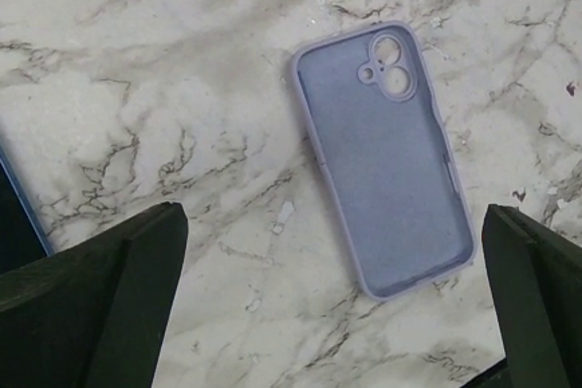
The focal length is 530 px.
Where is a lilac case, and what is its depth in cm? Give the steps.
Position in the image: (366, 91)
Edge pixels: (347, 35), (423, 282)
Apparent span = sqrt((423 - 347)^2 + (282 - 35)^2) = 258 px
Actual span: about 15.3 cm
Distance from the camera = focal length * actual span / apparent span = 530 * 15.3 / 258 = 31.4 cm
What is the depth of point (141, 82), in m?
0.27
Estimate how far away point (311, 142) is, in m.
0.29
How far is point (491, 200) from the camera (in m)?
0.33
